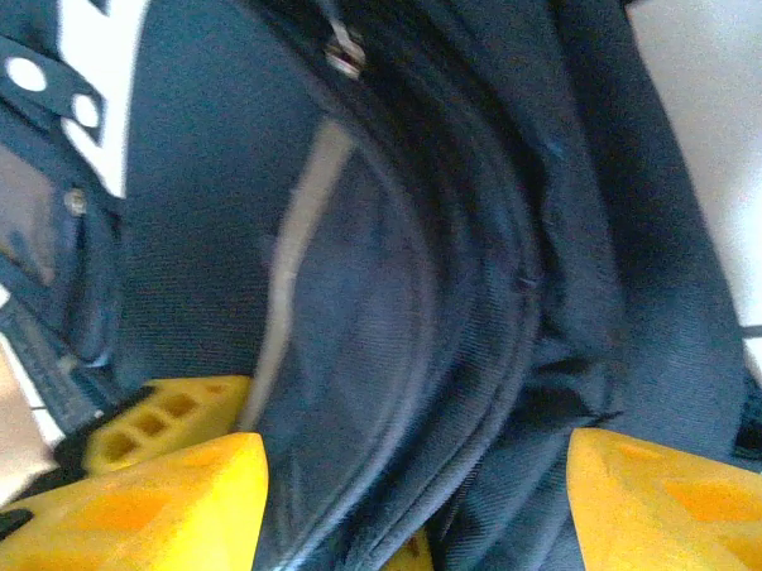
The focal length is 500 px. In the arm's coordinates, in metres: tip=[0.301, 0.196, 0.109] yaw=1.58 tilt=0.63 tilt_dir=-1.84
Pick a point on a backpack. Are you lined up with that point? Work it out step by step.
Backpack: pixel (388, 192)
Where the gripper would land if it went straight down: (501, 374)
Error right in the image ≈ -0.026 m
Error up in the image ≈ 0.044 m
Image right, in the arm's axes = (cos(yaw), sin(yaw)) = (cos(1.58), sin(1.58)) = (-0.009, 1.000)
Image up, in the arm's axes = (-sin(yaw), cos(yaw)) = (-1.000, -0.009)
Move = error right × image right + error up × image up = -0.026 × (-0.009, 1.000) + 0.044 × (-1.000, -0.009) = (-0.044, -0.026) m
Target = tip + move = (0.301, 0.196) + (-0.044, -0.026) = (0.257, 0.170) m
Length of the move = √((-0.044)² + (-0.026)²) = 0.051 m
Lined up (within 0.02 m)? 0.051 ≥ 0.02, so no
